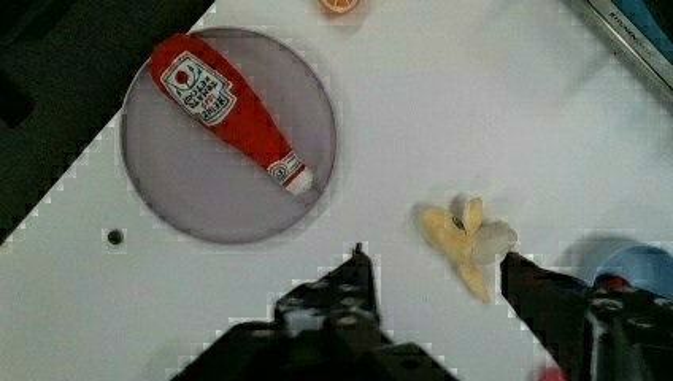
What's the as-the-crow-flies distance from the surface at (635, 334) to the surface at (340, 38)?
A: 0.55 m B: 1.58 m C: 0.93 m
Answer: A
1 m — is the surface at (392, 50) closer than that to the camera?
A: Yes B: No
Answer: A
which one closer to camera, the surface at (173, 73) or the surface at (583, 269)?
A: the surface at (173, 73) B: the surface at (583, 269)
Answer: A
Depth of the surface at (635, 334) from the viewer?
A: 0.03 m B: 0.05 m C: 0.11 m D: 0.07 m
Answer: C
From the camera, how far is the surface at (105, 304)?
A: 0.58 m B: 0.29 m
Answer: A
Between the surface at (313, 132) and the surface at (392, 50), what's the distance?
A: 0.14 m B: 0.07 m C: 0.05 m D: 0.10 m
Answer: A
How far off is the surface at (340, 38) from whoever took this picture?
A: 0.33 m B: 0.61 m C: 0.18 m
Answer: B
